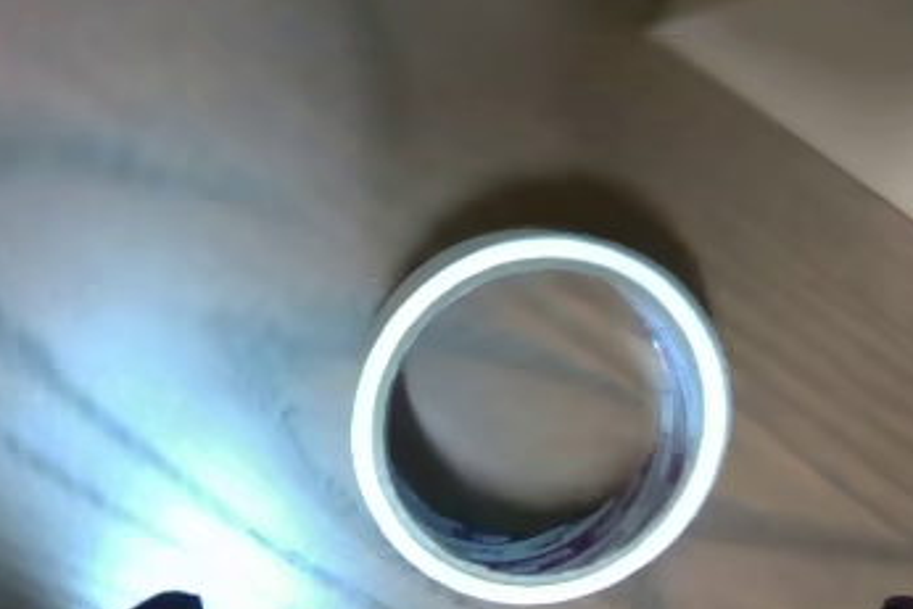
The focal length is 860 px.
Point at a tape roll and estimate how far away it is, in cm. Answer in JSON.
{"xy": [563, 562], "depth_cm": 21.7}
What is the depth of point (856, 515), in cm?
25.6
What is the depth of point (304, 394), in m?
0.214
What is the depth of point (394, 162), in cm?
20.7
